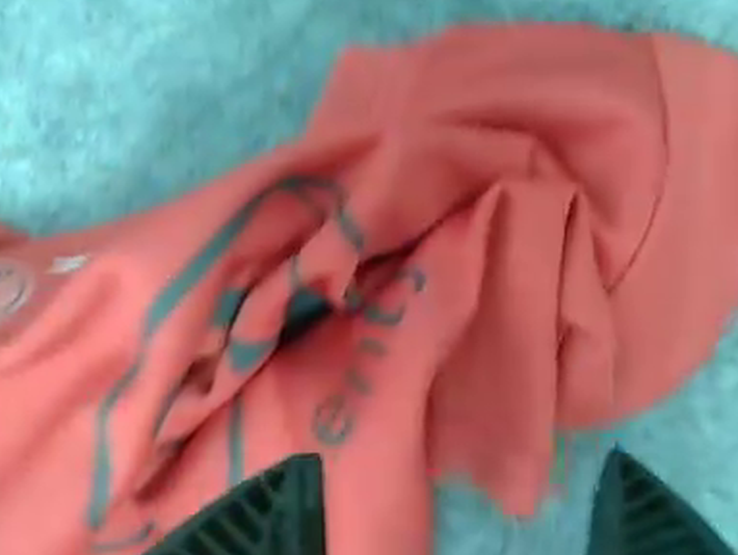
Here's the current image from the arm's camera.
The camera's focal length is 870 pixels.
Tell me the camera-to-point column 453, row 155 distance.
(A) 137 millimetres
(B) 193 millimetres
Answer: (B) 193 millimetres
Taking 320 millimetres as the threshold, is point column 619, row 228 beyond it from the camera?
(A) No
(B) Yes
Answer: (A) No
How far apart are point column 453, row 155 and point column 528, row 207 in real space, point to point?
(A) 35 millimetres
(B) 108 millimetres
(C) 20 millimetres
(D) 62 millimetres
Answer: (C) 20 millimetres
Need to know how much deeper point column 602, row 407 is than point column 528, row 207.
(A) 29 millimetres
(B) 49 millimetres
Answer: (A) 29 millimetres
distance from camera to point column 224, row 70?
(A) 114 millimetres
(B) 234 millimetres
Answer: (B) 234 millimetres
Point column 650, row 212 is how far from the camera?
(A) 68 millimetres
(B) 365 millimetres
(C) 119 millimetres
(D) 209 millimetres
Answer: (D) 209 millimetres
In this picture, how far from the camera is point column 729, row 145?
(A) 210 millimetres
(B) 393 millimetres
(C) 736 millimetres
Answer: (A) 210 millimetres
